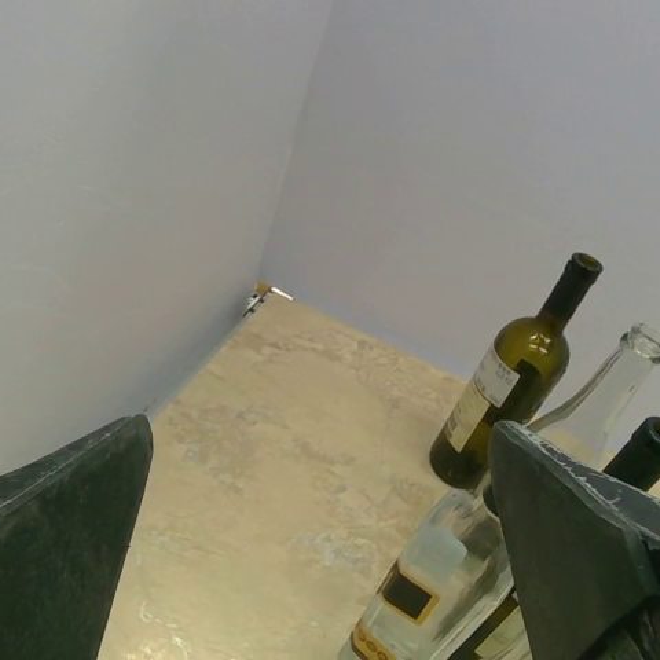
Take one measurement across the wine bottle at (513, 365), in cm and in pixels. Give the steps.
True size ~ 7.1 cm
Endpoints: (488, 348), (549, 390)
Size in the image = sqrt((549 - 488)**2 + (390 - 348)**2) = 74 px
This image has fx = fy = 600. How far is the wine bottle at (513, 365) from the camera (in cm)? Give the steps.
Distance from the camera = focal length * true size / size in the image = 600 * 7.1 / 74 = 57.6 cm
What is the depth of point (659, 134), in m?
0.618
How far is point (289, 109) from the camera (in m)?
0.700
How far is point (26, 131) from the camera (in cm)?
34.9
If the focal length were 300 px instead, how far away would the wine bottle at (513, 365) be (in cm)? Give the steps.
Distance from the camera = focal length * true size / size in the image = 300 * 7.1 / 74 = 28.8 cm
